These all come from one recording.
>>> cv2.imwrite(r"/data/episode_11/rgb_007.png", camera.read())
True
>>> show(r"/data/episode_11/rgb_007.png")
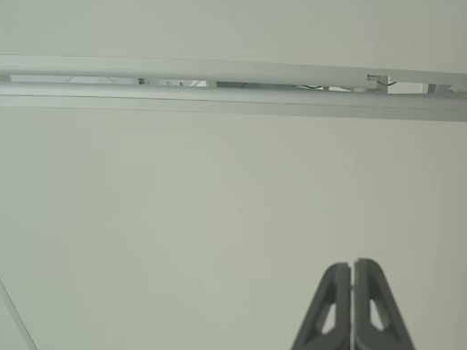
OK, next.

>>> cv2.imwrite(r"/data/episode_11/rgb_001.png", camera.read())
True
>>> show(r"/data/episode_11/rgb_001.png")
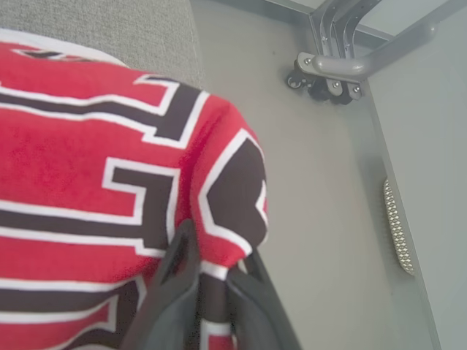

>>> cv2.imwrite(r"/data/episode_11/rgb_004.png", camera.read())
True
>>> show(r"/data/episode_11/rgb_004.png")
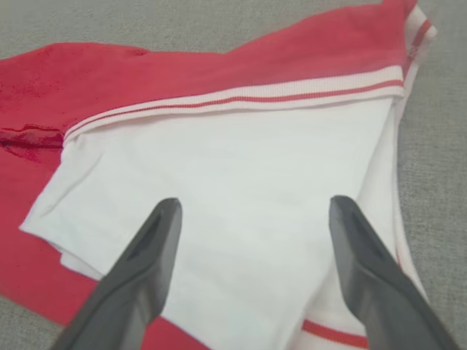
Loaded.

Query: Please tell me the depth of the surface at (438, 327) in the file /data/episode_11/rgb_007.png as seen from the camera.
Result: The surface at (438, 327) in the file /data/episode_11/rgb_007.png sits about 82.3 centimeters away.
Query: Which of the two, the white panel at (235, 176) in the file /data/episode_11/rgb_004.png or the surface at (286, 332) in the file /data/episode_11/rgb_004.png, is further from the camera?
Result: That would be the white panel at (235, 176) in the file /data/episode_11/rgb_004.png.
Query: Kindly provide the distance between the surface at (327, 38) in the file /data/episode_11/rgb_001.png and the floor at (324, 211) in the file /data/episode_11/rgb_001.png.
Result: Just about 39.3 centimeters.
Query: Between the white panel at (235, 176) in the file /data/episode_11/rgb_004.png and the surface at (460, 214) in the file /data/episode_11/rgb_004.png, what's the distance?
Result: About 8.9 centimeters.
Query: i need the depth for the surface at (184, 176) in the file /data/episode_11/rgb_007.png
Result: About 80.3 centimeters.
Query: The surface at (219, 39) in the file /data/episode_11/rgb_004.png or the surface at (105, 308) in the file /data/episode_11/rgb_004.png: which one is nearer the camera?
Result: The surface at (105, 308) in the file /data/episode_11/rgb_004.png, it seems.
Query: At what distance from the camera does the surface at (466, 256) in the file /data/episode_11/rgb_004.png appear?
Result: Close to 12.6 centimeters.
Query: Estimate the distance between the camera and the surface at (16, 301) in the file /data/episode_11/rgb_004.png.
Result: I'd say 17.0 centimeters.
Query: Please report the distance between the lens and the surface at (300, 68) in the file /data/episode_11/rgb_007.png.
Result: I'd say 69.9 centimeters.
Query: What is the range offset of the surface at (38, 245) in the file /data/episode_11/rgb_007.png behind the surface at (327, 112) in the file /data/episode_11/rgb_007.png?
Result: 24.1 centimeters, approximately.
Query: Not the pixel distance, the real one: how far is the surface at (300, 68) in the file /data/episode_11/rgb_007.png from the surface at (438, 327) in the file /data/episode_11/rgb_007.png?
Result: Straight line: 58.3 centimeters.
